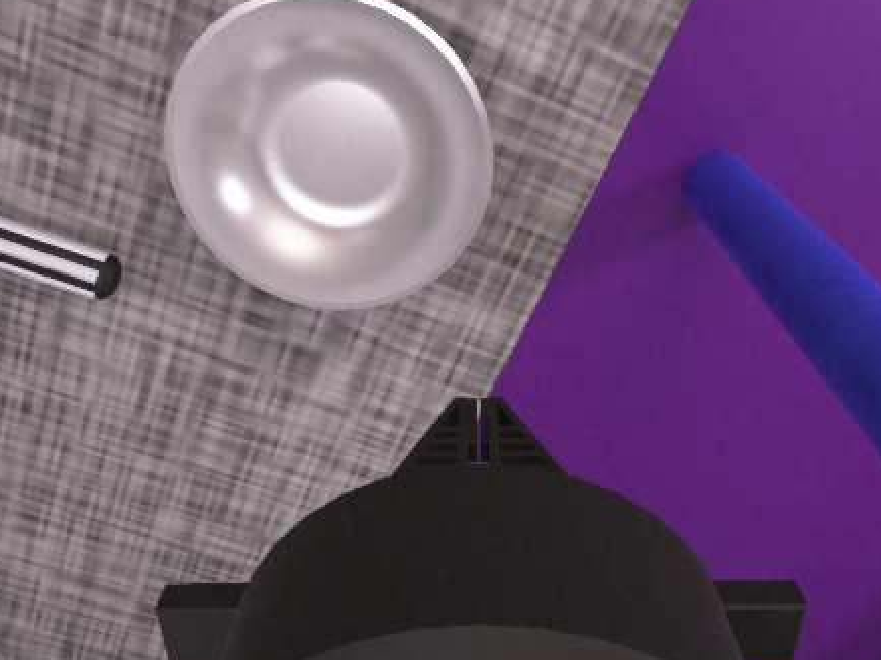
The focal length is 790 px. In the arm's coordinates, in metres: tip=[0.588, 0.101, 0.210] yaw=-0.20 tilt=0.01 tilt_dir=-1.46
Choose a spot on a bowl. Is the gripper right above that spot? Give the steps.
Bowl: pixel (328, 148)
Going straight down, the gripper lands at: (474, 203)
Gap right in the picture ~ -0.060 m
Gap up in the picture ~ 0.016 m
Picture right, in the arm's axes = (cos(yaw), sin(yaw)) = (cos(-0.20), sin(-0.20)) = (0.980, -0.199)
Picture up, in the arm's axes = (-sin(yaw), cos(yaw)) = (0.199, 0.980)
Move = gap right * picture right + gap up * picture up = -0.060 * (0.980, -0.199) + 0.016 * (0.199, 0.980) = (-0.056, 0.028) m
New position = tip + move = (0.588, 0.101) + (-0.056, 0.028) = (0.532, 0.129) m
Length of the move = sqrt((-0.056)**2 + 0.028**2) = 0.063 m
Lined up (within 0.02 m)? 0.063 >= 0.02, so no
